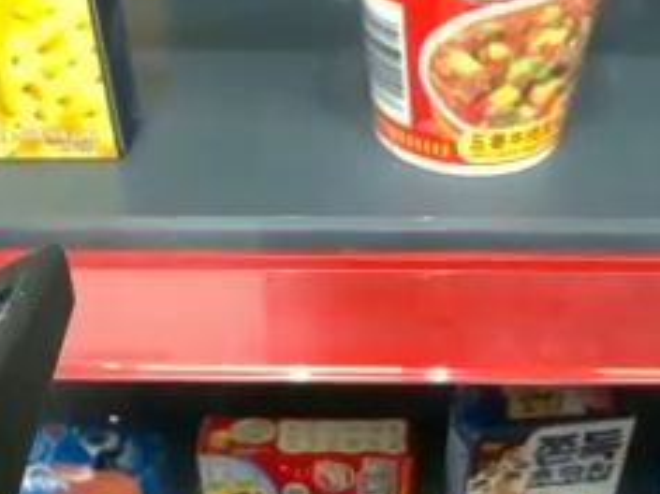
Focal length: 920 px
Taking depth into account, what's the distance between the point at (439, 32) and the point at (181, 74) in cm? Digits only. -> 13.1
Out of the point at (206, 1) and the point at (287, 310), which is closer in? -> point at (287, 310)
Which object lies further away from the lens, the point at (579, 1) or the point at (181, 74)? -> point at (181, 74)
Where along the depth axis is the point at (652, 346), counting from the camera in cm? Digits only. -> 28.3
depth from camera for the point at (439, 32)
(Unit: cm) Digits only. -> 28.2
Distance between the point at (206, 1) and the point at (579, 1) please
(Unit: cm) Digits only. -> 20.5
